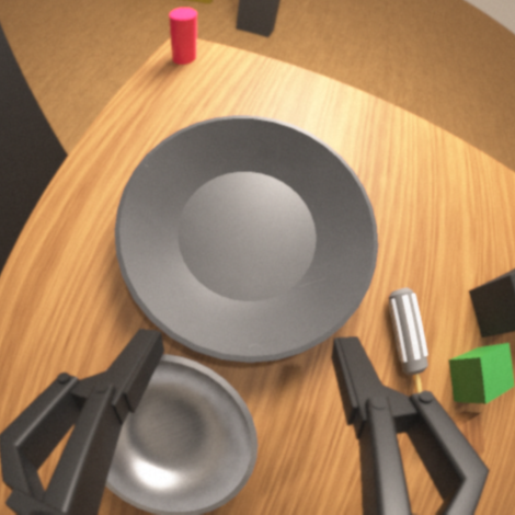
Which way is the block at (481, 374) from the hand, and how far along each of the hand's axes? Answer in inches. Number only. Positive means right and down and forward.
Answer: (5.6, 2.1, 0.8)
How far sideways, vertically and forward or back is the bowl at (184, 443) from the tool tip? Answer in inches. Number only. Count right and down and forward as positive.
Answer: (-1.4, 2.9, 0.0)
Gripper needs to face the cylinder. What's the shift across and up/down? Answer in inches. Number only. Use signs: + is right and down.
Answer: (-2.6, -6.7)
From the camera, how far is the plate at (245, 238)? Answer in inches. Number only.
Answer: 7.3
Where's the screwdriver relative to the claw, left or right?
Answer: right
